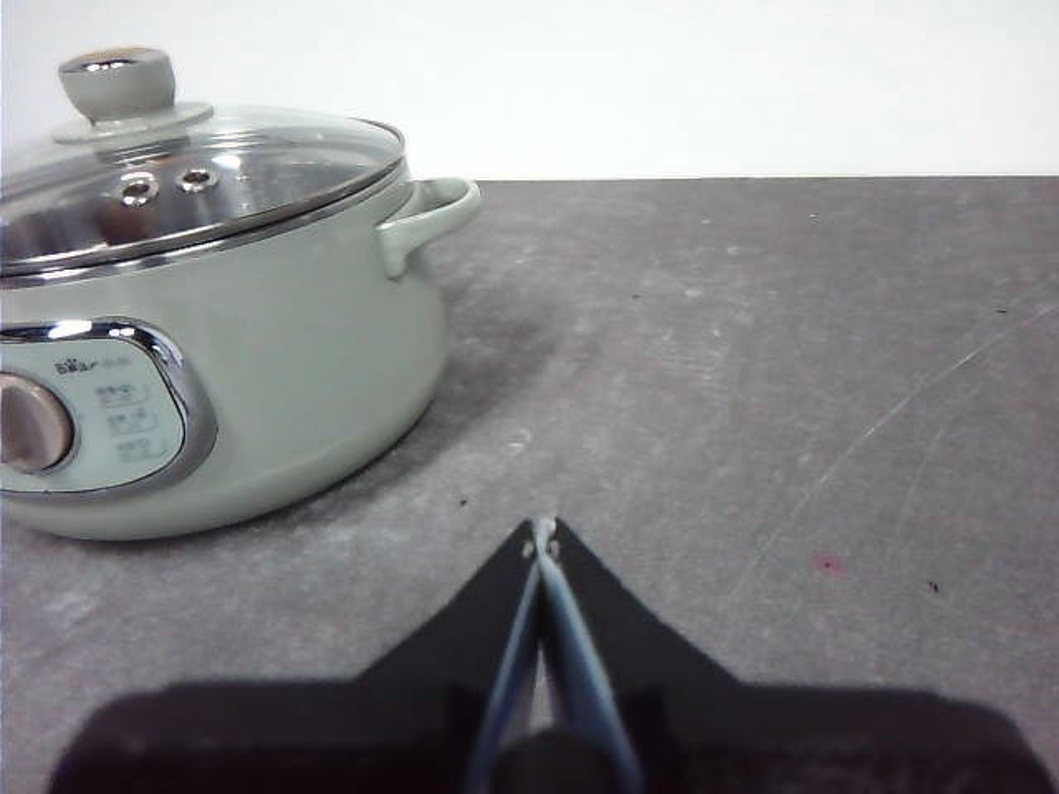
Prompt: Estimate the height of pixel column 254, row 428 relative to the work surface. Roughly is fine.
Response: approximately 62mm

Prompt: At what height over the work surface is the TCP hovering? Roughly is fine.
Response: approximately 128mm

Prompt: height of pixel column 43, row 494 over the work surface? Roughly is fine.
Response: approximately 56mm

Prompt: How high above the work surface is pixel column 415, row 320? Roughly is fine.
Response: approximately 70mm

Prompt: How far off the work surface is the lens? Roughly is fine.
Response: approximately 220mm

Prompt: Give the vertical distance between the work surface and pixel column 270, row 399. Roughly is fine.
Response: approximately 72mm

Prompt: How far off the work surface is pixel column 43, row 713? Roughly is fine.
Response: approximately 0mm

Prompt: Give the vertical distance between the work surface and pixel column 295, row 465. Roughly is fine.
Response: approximately 38mm

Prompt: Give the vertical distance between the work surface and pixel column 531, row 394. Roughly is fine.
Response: approximately 0mm

